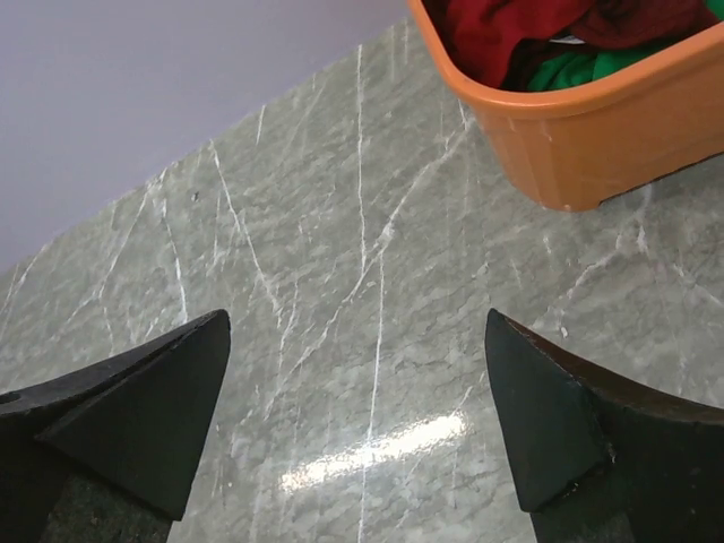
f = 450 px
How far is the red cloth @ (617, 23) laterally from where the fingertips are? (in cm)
Close to 15.1 cm to the right.
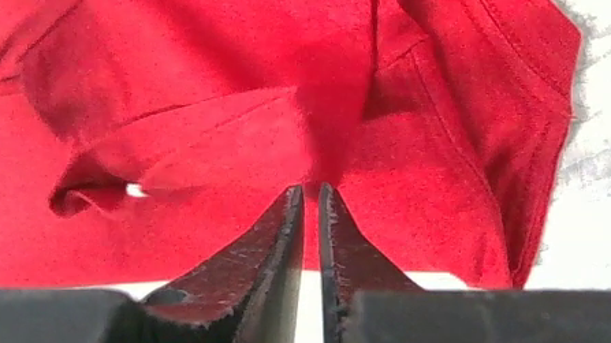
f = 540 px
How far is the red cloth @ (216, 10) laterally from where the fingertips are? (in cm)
Close to 4.4 cm to the left.
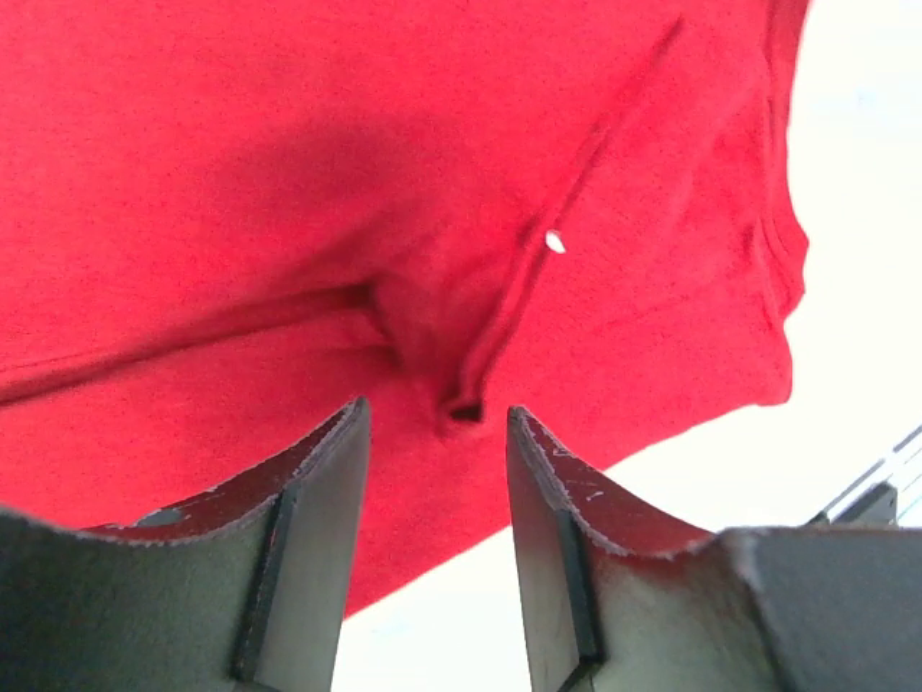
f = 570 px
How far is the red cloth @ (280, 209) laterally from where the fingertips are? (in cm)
Close to 4.9 cm to the left.
